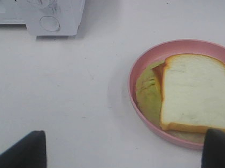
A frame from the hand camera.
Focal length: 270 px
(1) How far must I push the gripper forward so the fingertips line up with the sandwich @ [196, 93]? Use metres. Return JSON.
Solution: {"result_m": 0.244}
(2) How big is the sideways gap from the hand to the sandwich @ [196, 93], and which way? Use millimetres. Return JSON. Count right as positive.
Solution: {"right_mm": 108}
